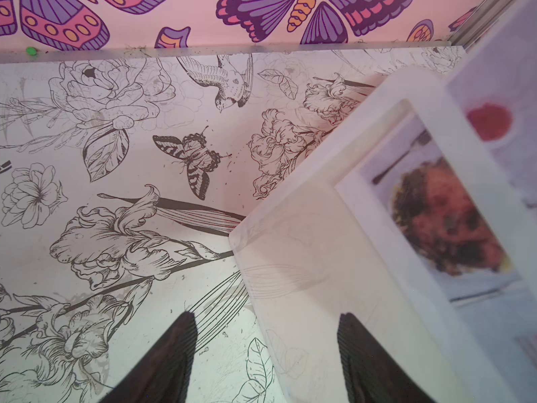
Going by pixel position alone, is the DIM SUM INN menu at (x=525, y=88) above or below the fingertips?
above

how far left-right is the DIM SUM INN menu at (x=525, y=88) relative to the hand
right 7.2 cm

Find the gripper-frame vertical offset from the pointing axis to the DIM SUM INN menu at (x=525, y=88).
up 8.5 cm

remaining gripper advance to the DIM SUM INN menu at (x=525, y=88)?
0.7 cm

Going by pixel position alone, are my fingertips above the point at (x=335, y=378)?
yes

